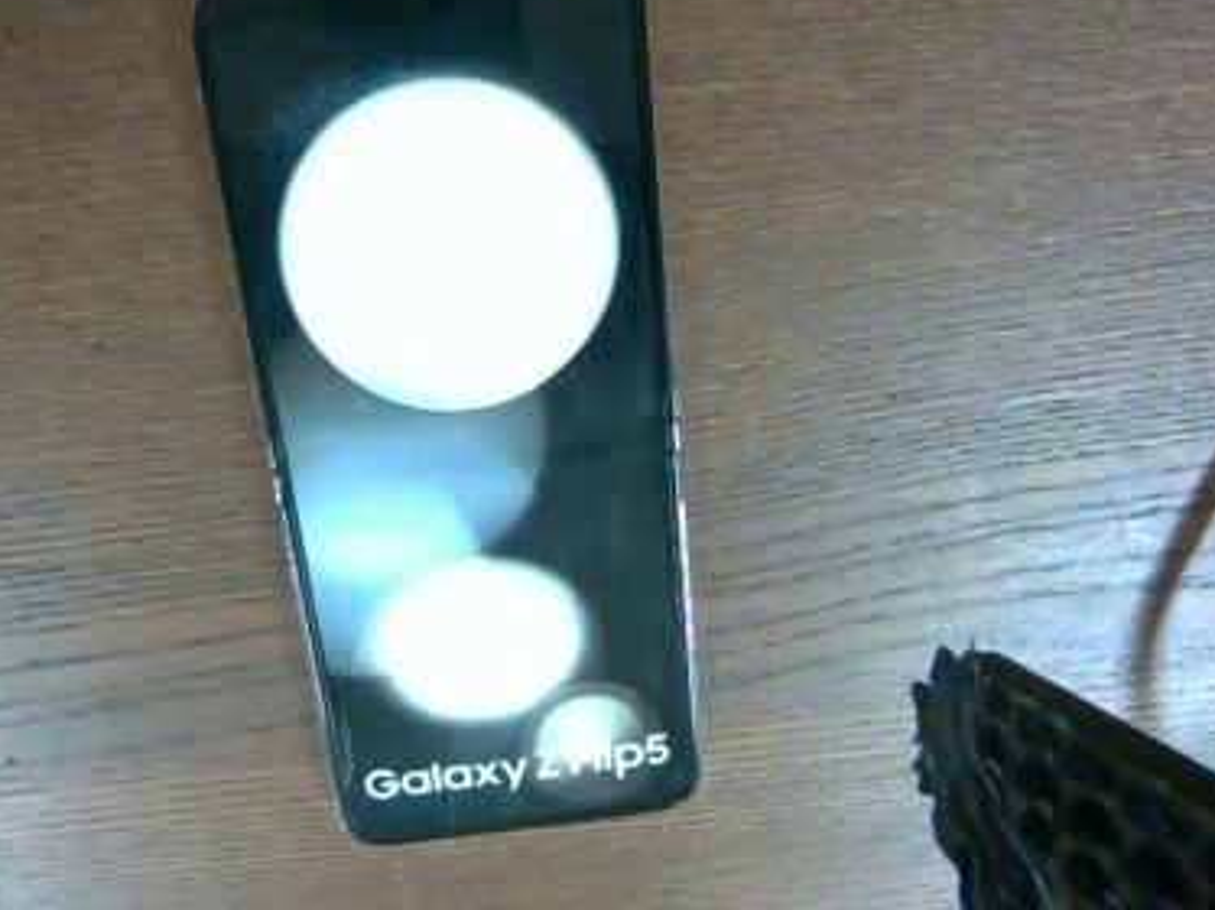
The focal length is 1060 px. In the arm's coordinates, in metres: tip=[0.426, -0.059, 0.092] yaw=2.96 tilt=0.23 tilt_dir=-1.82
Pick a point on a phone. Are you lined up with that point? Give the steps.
Phone: at (423, 69)
Where the gripper would land: (443, 393)
Gap right in the picture ≈ -0.003 m
Gap up in the picture ≈ 0.055 m
Picture right, in the arm's axes = (cos(yaw), sin(yaw)) = (cos(2.96), sin(2.96)) = (-0.984, 0.181)
Picture up, in the arm's axes = (-sin(yaw), cos(yaw)) = (-0.181, -0.984)
Move = gap right × picture right + gap up × picture up = -0.003 × (-0.984, 0.181) + 0.055 × (-0.181, -0.984) = (-0.007, -0.055) m
Goal = tip + move = (0.426, -0.059) + (-0.007, -0.055) = (0.419, -0.114) m
Distance to move = √((-0.007)² + (-0.055)²) = 0.055 m
Lined up (within 0.02 m)? 0.055 ≥ 0.02, so no
